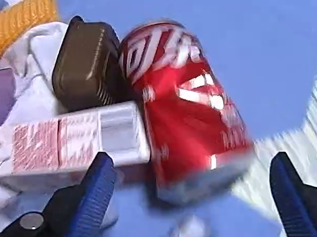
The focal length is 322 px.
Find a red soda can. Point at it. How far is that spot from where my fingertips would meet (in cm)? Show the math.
Where the fingertips would meet: pixel (193, 169), depth ≈ 12.9 cm
Red soda can: pixel (189, 103), depth ≈ 17.1 cm
Ahead = object depth - fingertip depth = 17.1 - 12.9 = 4.2 cm
Right of the fingertips ≈ -0.2 cm
Down from the fingertips ≈ -2.4 cm
Distance = sqrt(ahead^2 + right^2 + down^2) = sqrt(4.2^2 + (-0.2)^2 + (-2.4)^2) = 4.8 cm
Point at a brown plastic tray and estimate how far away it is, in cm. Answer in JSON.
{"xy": [85, 66], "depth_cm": 19.1}
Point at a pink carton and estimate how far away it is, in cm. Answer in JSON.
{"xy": [69, 145], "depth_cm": 17.8}
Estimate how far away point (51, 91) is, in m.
0.210
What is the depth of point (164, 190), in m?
0.172
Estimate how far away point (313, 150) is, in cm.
22.1
